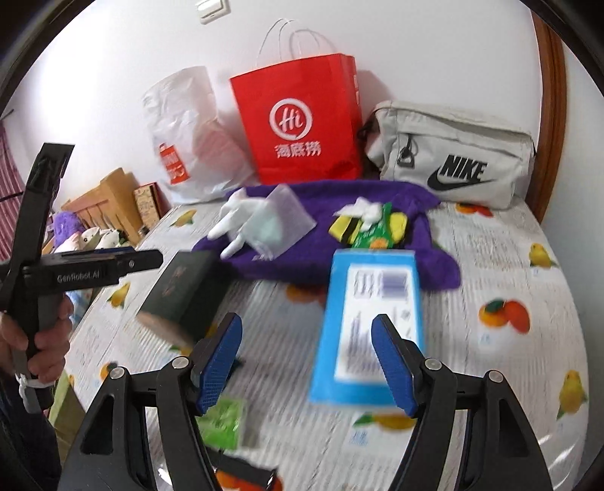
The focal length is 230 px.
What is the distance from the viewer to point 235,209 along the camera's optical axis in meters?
0.34

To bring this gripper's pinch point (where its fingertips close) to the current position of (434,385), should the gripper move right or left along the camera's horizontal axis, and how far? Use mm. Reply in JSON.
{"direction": "right", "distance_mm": 42}

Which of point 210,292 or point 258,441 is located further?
point 210,292

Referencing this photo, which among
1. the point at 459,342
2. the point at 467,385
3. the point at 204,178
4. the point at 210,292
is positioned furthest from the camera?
the point at 204,178

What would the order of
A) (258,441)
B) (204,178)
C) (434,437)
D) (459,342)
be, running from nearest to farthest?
(434,437) → (258,441) → (459,342) → (204,178)

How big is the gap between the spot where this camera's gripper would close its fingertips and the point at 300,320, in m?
0.14

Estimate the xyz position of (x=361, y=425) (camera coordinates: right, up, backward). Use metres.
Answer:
(0.050, -0.154, -0.168)

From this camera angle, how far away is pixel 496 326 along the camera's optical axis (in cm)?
19.9

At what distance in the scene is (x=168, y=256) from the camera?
0.41 m

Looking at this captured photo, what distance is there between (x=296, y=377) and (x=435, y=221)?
0.33 m

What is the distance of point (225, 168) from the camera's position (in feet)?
1.54

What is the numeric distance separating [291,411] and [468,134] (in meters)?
0.49

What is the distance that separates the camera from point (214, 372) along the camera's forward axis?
0.252 feet

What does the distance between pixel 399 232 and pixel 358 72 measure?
0.38 meters

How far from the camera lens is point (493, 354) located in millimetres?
178

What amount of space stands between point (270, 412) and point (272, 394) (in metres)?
0.02

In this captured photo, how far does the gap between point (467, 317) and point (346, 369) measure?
0.17m

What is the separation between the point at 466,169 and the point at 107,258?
491 mm

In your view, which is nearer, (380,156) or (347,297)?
(347,297)

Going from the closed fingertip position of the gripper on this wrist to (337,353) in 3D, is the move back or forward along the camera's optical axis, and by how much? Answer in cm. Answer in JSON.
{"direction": "forward", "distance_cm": 4.2}

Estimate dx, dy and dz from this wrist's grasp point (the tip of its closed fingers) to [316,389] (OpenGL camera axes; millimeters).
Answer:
(6, -64, -26)

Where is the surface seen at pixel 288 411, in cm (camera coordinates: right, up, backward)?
(-1.7, -15.0, -19.0)

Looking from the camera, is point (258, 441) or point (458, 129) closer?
point (258, 441)

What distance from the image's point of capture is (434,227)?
0.34 meters

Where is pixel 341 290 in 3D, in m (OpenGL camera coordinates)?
(0.032, -0.032, -0.215)

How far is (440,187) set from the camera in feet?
1.18

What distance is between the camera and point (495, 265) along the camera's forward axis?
0.852 feet
